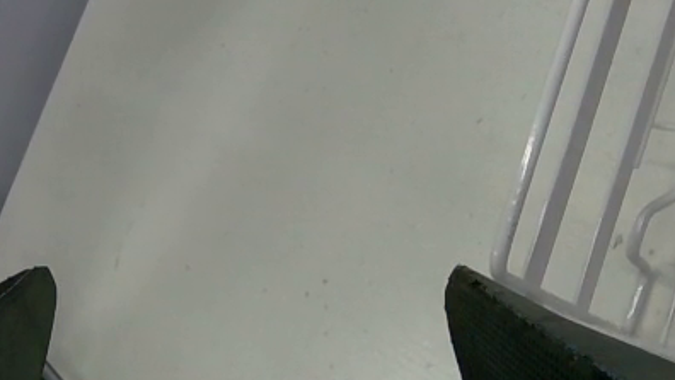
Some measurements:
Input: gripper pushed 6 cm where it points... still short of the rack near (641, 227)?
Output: Yes.
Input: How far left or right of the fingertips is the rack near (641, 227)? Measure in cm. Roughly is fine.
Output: right: 18
